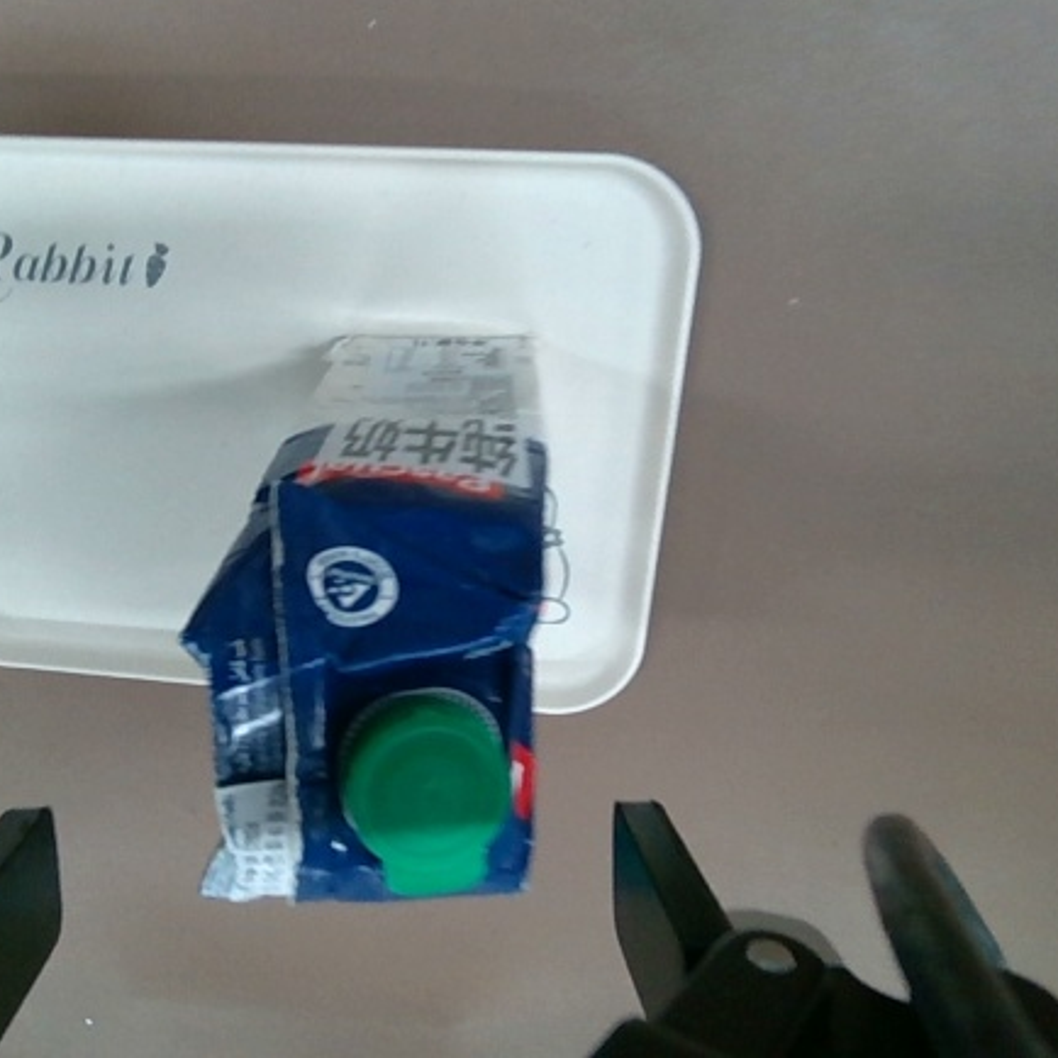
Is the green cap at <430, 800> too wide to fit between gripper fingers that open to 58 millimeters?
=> No.
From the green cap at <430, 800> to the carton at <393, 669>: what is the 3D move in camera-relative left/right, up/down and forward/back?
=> Left by 7 millimeters; up by 23 millimeters; forward by 3 millimeters.
